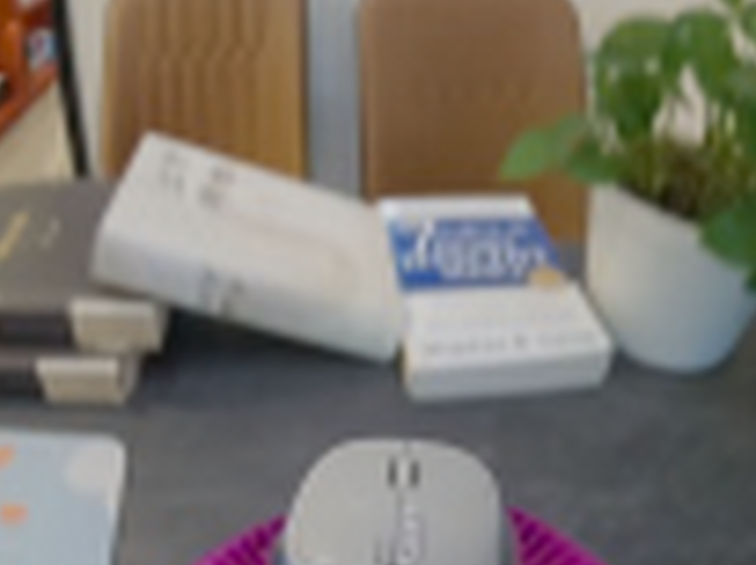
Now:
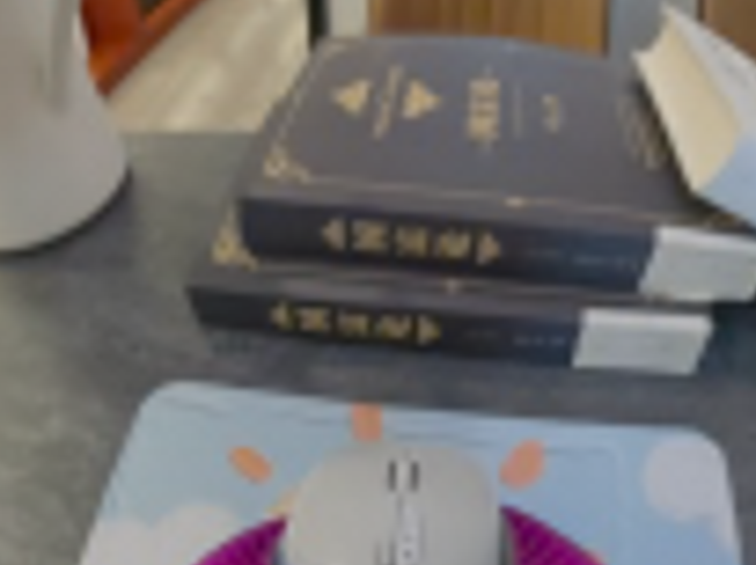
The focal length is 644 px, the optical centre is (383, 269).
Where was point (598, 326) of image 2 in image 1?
[46, 371]
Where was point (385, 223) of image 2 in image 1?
out of view
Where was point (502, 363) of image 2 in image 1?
[11, 399]
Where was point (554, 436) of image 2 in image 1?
[24, 441]
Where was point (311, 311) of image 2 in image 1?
out of view
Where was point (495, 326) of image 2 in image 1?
out of view
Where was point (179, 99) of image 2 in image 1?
out of view
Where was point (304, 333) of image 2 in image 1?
out of view
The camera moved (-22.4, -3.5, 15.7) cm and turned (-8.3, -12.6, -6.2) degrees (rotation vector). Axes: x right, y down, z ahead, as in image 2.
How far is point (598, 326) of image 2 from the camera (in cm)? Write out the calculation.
In image 1: (46, 371)
Lens distortion: too large to triangulate
Estimated depth: about 26.1 cm
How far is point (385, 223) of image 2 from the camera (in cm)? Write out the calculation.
In image 1: out of view, so can't triangulate
Estimated depth: about 26.5 cm
